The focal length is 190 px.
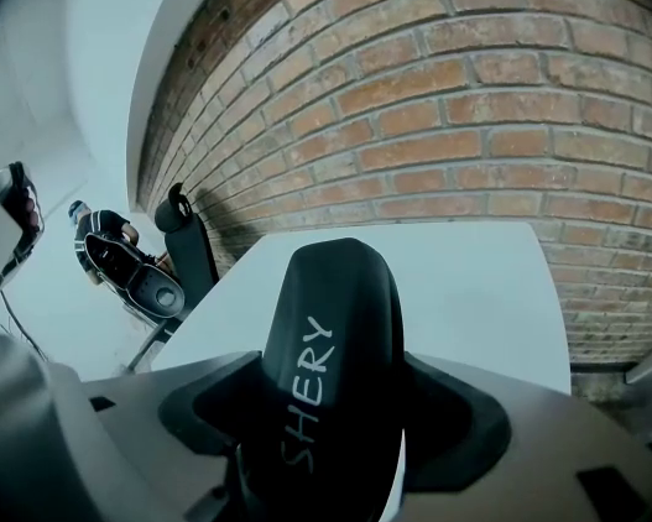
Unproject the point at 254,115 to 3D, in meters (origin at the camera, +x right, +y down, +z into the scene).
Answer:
(-0.180, -0.368, 0.387)

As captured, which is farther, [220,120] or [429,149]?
[220,120]

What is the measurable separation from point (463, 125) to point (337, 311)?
0.364m

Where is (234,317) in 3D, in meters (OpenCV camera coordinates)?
(-0.224, 0.137, 0.420)

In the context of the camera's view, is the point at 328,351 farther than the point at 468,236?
No

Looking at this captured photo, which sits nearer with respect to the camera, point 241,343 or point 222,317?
point 241,343

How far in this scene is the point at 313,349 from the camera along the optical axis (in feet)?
0.221

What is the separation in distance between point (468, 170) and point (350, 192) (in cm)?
25.4

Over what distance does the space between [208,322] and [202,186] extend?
62.4 cm

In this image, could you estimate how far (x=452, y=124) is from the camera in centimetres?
23.6

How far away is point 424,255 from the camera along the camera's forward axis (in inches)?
12.99

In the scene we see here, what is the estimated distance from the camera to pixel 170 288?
1.229 m

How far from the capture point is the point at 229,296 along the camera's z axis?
1.627 ft

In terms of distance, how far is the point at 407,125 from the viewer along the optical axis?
0.275m

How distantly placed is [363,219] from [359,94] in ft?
0.916

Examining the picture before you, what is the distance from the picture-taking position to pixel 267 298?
423mm

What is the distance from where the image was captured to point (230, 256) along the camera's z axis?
111.8 cm
